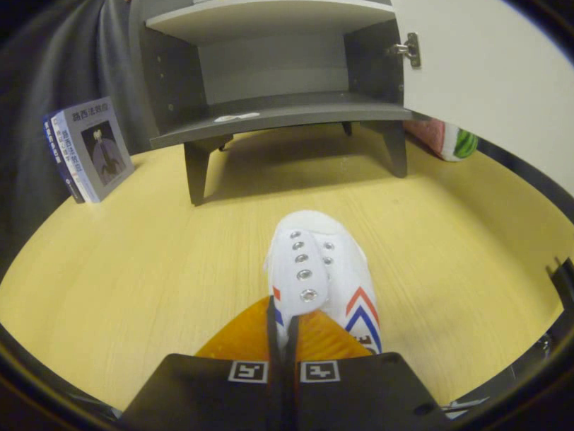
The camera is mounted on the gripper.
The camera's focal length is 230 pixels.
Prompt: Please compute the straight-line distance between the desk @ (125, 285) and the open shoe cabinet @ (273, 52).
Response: About 55.8 centimetres.

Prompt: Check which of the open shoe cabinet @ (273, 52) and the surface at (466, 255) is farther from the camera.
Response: The open shoe cabinet @ (273, 52).

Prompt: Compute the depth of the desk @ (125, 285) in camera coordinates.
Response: About 22.0 centimetres.

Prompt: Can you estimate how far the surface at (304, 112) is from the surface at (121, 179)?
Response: About 46.7 centimetres.

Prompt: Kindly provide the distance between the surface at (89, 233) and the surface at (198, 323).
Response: About 31.6 centimetres.

